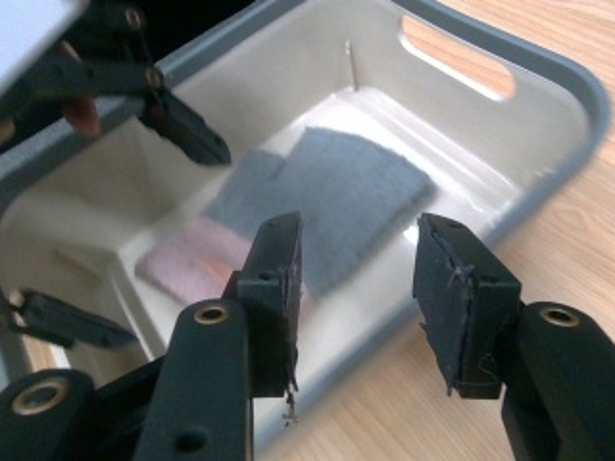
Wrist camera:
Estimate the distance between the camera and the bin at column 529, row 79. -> ~19.5cm
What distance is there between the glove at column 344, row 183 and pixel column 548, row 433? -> ~20.3cm
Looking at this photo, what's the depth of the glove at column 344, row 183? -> ~25.4cm
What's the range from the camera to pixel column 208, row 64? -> ~24.9cm
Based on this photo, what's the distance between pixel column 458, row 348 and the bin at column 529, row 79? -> ~17.1cm
